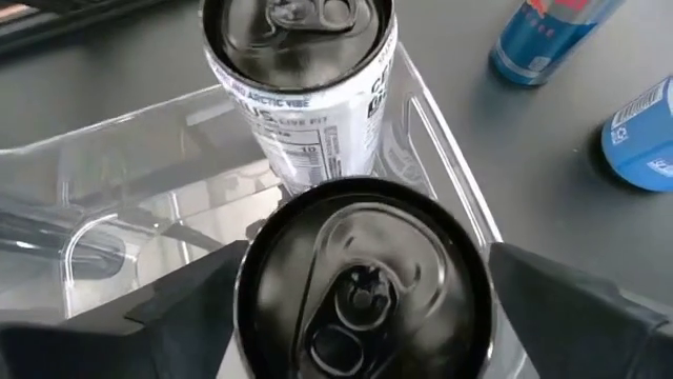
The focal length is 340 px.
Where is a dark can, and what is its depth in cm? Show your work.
Position in the image: (363, 295)
Edges: (236, 279), (487, 277)
Apparent span = √((487 - 236)² + (279 - 277)²) = 251 px
Physical span ≈ 5.9 cm
Distance = focal length × physical span / apparent span = 340 × 5.9 / 251 = 8.0 cm
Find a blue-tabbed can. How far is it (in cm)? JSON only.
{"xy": [550, 25], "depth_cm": 20.5}
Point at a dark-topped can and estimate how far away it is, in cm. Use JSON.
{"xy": [300, 53], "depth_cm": 9.2}
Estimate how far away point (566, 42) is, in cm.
21.4
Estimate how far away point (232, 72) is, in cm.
8.9
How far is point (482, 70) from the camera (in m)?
0.274
